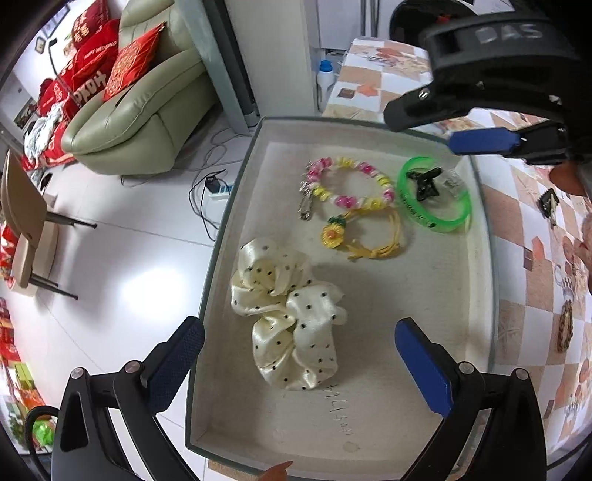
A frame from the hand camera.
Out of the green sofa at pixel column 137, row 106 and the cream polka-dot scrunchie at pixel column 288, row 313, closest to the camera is the cream polka-dot scrunchie.
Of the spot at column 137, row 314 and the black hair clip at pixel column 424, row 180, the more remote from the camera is the spot at column 137, row 314.
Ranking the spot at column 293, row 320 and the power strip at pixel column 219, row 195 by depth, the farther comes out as the power strip at pixel column 219, row 195.
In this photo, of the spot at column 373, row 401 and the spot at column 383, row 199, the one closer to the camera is the spot at column 373, row 401.
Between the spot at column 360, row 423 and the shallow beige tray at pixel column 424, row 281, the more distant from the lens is the shallow beige tray at pixel column 424, row 281.
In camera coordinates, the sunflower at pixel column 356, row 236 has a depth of 17.5 cm.
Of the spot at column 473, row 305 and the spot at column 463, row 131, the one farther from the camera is the spot at column 473, row 305.
